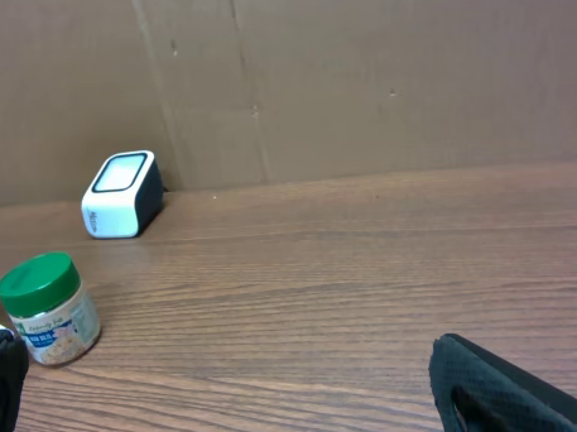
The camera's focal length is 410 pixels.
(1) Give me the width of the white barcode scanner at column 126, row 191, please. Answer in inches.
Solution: 4.4 inches
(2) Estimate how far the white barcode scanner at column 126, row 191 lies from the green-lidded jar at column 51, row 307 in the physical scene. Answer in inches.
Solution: 9.6 inches
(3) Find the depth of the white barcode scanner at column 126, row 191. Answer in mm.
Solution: 568 millimetres
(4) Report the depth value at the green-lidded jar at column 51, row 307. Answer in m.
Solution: 0.349 metres
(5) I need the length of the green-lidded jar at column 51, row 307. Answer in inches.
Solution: 3.9 inches
